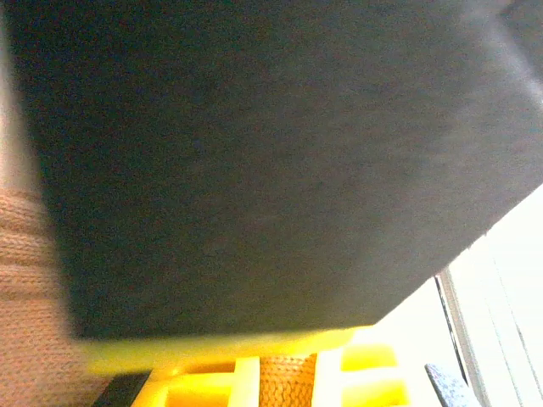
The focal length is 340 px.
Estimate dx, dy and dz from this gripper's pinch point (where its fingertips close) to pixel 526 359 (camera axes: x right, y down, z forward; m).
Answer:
(0.160, 0.062, 0.115)

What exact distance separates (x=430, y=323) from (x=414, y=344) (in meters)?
0.02

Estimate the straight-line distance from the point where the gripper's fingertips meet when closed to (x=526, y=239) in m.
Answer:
0.28

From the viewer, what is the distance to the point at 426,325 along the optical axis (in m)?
0.17

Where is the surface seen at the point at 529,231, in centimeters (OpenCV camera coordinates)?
(22.2, 2.2, 28.5)

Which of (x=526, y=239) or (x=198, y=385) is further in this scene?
(x=526, y=239)

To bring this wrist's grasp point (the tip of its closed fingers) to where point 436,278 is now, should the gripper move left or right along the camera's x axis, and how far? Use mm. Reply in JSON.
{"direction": "right", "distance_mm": 92}

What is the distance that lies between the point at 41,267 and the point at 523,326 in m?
0.27

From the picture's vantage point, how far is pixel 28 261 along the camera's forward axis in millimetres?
87

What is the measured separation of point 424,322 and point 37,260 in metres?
0.17

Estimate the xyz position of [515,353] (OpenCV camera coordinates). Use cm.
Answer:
(15.0, 9.0, 20.3)

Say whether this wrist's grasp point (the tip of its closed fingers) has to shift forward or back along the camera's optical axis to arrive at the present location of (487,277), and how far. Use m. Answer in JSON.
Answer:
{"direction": "forward", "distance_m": 0.121}

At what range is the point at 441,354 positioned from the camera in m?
0.17

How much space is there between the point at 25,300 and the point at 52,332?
1.1 cm

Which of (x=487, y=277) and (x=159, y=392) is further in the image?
(x=487, y=277)

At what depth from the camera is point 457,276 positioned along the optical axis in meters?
0.19

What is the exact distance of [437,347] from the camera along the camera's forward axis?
16.7cm

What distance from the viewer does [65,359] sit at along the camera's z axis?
8.5 cm

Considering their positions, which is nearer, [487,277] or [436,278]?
[436,278]

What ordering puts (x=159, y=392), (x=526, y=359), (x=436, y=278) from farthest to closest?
1. (x=526, y=359)
2. (x=436, y=278)
3. (x=159, y=392)

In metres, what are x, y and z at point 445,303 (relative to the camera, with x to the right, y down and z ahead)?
(0.096, 0.053, 0.182)

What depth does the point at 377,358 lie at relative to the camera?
0.216 feet

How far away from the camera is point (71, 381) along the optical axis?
83 mm

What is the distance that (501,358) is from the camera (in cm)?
18.9

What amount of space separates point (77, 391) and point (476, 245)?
0.23 m

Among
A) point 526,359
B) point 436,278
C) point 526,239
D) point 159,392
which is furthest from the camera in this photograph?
point 526,239
